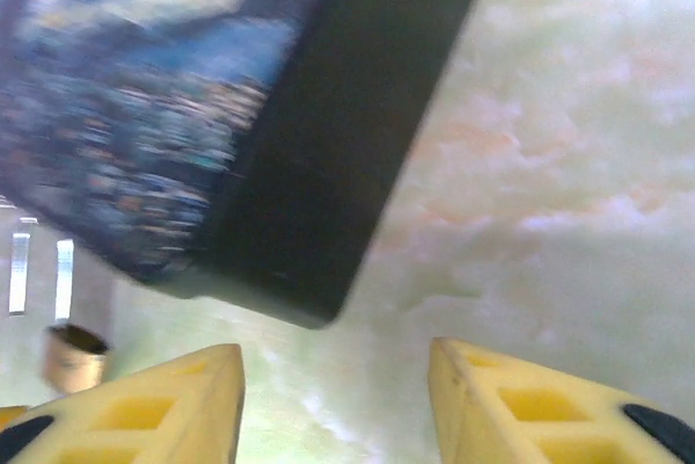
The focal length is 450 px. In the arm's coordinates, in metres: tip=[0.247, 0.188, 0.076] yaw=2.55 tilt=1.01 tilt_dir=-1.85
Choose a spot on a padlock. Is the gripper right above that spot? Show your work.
Padlock: at (75, 356)
Going straight down, the gripper lands at: (429, 386)
Offset right in the image ≈ -0.150 m
Offset up in the image ≈ 0.019 m
Image right, in the arm's axes = (cos(yaw), sin(yaw)) = (cos(2.55), sin(2.55)) = (-0.830, 0.558)
Image up, in the arm's axes = (-sin(yaw), cos(yaw)) = (-0.558, -0.830)
Move = offset right · image right + offset up · image up = -0.150 · (-0.830, 0.558) + 0.019 · (-0.558, -0.830) = (0.114, -0.099) m
Target = tip + move = (0.247, 0.188) + (0.114, -0.099) = (0.361, 0.089) m
Distance to move = √(0.114² + (-0.099)²) = 0.151 m
Lined up (within 0.02 m)? 0.151 ≥ 0.02, so no
